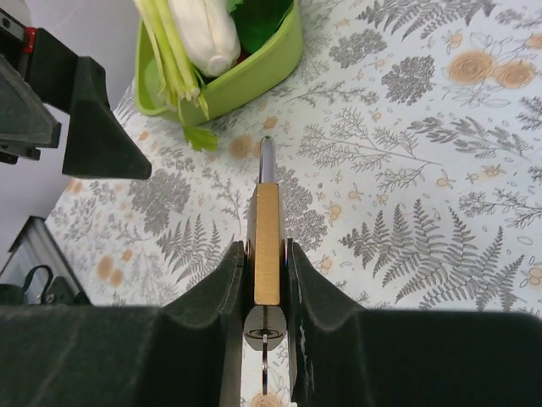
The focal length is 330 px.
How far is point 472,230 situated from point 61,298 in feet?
2.035

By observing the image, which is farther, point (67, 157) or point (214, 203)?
point (214, 203)

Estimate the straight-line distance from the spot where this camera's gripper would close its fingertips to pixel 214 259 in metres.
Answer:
0.296

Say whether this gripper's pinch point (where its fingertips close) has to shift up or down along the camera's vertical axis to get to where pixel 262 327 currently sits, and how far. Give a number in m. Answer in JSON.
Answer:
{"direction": "down", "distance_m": 0.023}

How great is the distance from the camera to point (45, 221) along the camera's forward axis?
2.336 feet

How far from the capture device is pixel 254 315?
110mm

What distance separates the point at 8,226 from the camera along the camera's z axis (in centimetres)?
70.2

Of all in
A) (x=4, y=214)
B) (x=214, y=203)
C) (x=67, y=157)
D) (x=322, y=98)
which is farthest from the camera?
(x=4, y=214)

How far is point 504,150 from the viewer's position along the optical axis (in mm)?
300

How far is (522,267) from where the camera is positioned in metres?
0.268

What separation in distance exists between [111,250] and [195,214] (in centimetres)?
18.4

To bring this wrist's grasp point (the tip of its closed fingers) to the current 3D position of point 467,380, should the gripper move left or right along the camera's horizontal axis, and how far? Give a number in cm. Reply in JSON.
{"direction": "right", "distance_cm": 1.9}

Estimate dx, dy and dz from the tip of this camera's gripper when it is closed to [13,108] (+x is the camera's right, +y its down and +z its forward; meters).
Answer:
(-0.123, -0.067, 0.010)

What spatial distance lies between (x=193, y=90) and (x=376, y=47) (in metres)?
0.229

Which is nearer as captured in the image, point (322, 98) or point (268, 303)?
point (268, 303)

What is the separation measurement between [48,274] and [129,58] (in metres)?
0.468

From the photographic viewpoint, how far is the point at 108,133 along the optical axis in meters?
0.259

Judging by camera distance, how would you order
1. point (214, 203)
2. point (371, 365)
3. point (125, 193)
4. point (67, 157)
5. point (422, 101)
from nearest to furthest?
1. point (371, 365)
2. point (67, 157)
3. point (422, 101)
4. point (214, 203)
5. point (125, 193)

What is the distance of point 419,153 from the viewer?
33.8cm

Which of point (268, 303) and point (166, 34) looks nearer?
point (268, 303)

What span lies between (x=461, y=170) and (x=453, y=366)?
330mm

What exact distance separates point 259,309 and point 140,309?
77 millimetres

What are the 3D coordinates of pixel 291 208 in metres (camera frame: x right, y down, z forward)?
(0.024, 0.001, 0.397)

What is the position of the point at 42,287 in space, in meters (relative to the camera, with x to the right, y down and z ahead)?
(-0.429, 0.150, 0.617)

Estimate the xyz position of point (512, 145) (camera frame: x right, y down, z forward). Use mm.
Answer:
(219, -56, 298)

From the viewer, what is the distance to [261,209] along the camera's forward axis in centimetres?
12.6

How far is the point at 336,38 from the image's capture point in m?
0.442
